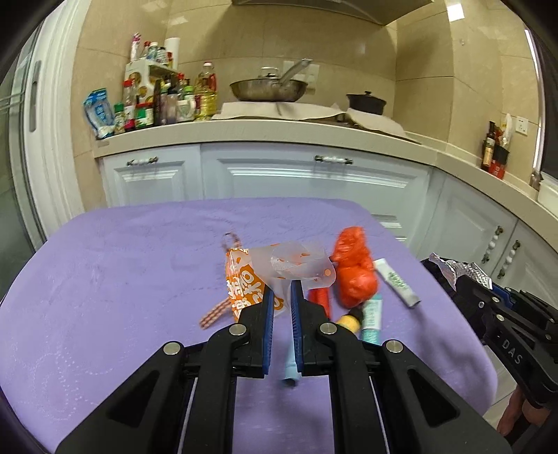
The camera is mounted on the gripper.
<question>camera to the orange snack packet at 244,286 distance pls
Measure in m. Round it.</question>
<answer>0.13 metres.</answer>
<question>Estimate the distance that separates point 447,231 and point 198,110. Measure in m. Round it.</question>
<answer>1.06 metres.</answer>
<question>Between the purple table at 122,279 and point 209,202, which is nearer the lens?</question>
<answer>The purple table at 122,279.</answer>
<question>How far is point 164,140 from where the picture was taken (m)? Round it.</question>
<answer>0.52 metres.</answer>
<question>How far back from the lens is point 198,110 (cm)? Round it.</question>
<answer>74 centimetres.</answer>
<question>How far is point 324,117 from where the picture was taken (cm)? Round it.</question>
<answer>57 centimetres.</answer>
